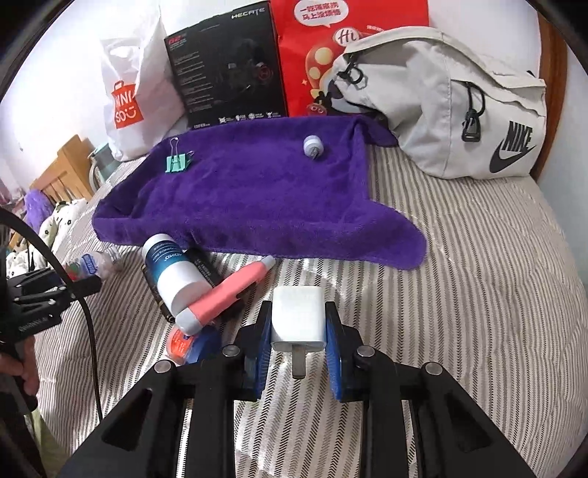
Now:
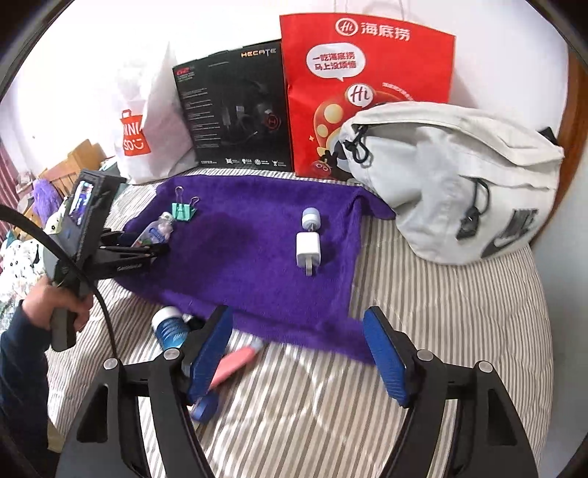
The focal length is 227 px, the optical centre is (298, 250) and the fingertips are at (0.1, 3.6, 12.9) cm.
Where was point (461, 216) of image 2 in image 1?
[462, 120]
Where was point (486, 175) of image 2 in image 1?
[475, 82]
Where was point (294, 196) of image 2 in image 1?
[293, 131]
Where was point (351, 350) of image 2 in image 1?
[382, 249]
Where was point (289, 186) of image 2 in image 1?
[287, 123]
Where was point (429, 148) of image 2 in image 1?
[418, 59]
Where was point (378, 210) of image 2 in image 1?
[379, 136]
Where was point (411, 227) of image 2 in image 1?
[415, 140]
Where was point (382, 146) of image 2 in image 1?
[374, 69]
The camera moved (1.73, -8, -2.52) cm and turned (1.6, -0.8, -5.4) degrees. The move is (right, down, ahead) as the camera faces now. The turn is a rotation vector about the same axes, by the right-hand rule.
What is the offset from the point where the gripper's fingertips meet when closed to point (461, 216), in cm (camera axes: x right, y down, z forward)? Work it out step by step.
In image 1: (462, 120)
Lens distortion: too large to triangulate
Depth by eye: about 18.5 cm
Right of the camera: about 16.6 cm
Down from the camera: about -3.4 cm
Offset = (right, down, depth) - fingertips = (16.6, -3.4, 18.5) - (0.1, 3.6, 12.9) = (16.5, -7.0, 5.6) cm
Between the fingers? no
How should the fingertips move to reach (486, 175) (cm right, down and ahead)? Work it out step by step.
In image 1: (475, 82)
Lens distortion: too large to triangulate
Depth by eye: about 15.5 cm
Right of the camera: about 18.2 cm
Down from the camera: about -7.3 cm
Offset = (right, down, depth) - fingertips = (18.2, -7.3, 15.5) - (0.1, 3.6, 12.9) = (18.1, -10.9, 2.6) cm
Between the fingers? no
